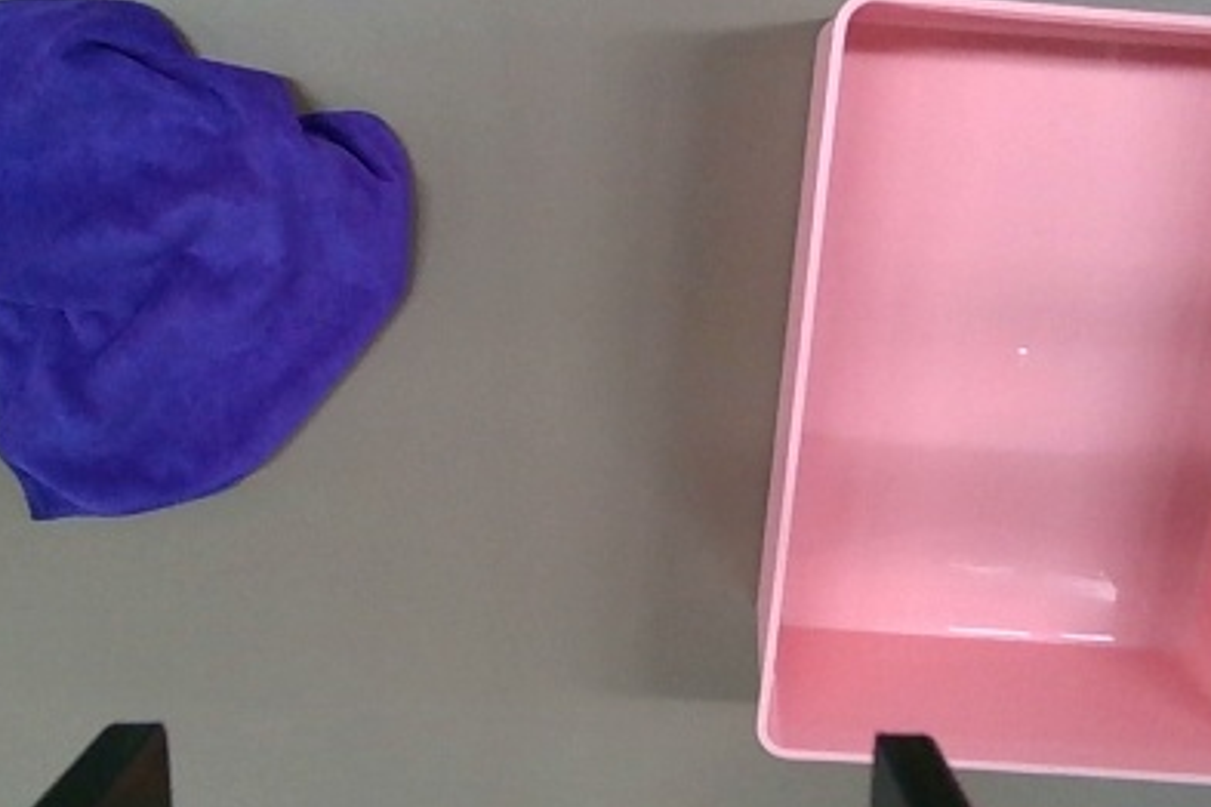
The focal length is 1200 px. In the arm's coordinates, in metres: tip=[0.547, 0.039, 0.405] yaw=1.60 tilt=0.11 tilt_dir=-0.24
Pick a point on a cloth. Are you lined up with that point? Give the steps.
Cloth: at (183, 247)
Going straight down, the gripper lands at: (605, 256)
Error right in the image: about -0.196 m
Error up in the image: about 0.008 m
Image right, in the arm's axes = (cos(yaw), sin(yaw)) = (cos(1.60), sin(1.60)) = (-0.029, 1.000)
Image up, in the arm's axes = (-sin(yaw), cos(yaw)) = (-1.000, -0.029)
Move = error right * image right + error up * image up = -0.196 * (-0.029, 1.000) + 0.008 * (-1.000, -0.029) = (-0.002, -0.196) m
New position = tip + move = (0.547, 0.039) + (-0.002, -0.196) = (0.545, -0.157) m
Length of the move = sqrt((-0.002)^2 + (-0.196)^2) = 0.196 m
Lined up (within 0.02 m)? 0.196 >= 0.02, so no
